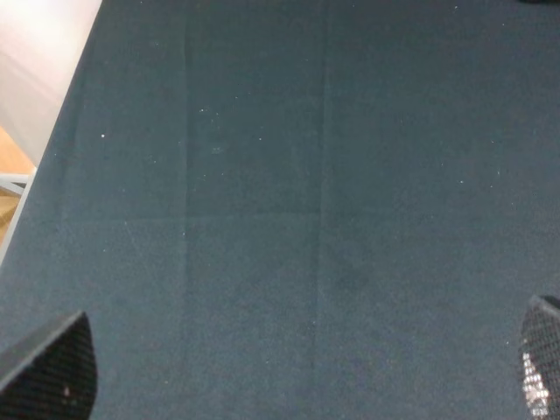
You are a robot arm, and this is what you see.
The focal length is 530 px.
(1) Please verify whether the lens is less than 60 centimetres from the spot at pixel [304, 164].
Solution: Yes.
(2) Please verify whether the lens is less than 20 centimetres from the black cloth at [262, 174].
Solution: No.
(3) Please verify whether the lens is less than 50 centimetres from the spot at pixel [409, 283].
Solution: Yes.
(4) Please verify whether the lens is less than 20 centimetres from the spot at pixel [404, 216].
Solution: No.
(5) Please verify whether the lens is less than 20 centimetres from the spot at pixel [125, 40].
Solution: No.
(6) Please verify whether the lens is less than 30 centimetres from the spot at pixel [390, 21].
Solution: No.
